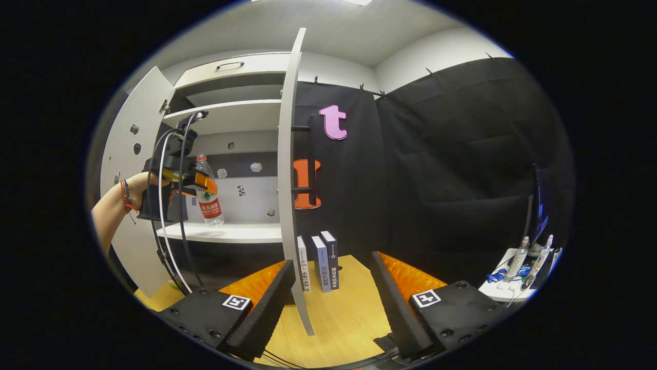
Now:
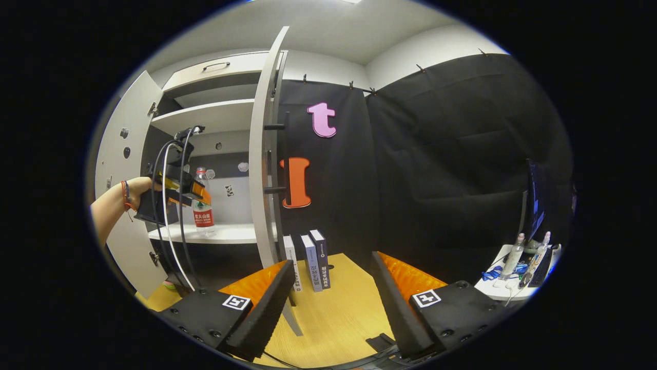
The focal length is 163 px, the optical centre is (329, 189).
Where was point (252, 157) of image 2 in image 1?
[281, 157]
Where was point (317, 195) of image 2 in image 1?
[327, 197]
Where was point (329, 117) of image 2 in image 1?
[340, 119]
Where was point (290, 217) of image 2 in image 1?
[303, 217]
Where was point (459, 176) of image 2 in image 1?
[467, 180]
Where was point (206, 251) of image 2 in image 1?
[214, 249]
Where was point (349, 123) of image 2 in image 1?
[359, 125]
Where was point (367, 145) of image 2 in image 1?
[377, 148]
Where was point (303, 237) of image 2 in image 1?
[313, 238]
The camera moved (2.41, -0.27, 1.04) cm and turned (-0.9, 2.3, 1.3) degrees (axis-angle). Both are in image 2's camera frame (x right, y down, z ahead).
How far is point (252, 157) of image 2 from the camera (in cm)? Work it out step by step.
In image 1: (281, 157)
Lens distortion: too large to triangulate
Depth ≈ 17.6 cm
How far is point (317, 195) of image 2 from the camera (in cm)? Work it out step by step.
In image 1: (327, 197)
Lens distortion: small
Corrected for the turn = (327, 197) rotated by (0.9, -2.3, -1.3) degrees = (321, 195)
Disparity in x = 321 - 317 = 4 px, too small to triangulate
Depth ≈ 97.4 cm
